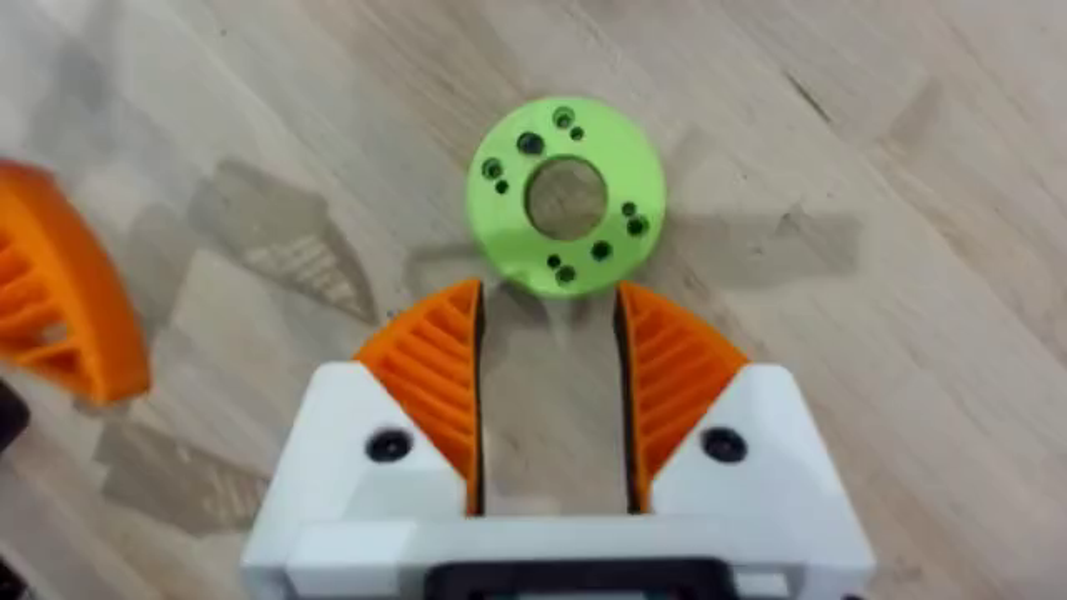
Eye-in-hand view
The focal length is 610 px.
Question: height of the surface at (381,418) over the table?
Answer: 0.177m

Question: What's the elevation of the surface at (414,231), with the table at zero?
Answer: 0.000m

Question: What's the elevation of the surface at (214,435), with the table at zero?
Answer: 0.000m

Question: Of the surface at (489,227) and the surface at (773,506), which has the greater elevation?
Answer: the surface at (773,506)

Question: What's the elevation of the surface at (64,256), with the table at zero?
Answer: 0.157m

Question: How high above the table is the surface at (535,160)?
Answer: 0.019m

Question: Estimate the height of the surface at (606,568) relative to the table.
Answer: 0.211m

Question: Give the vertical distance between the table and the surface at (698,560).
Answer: 0.208m

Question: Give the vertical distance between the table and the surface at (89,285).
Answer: 0.154m

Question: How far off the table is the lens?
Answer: 0.290m

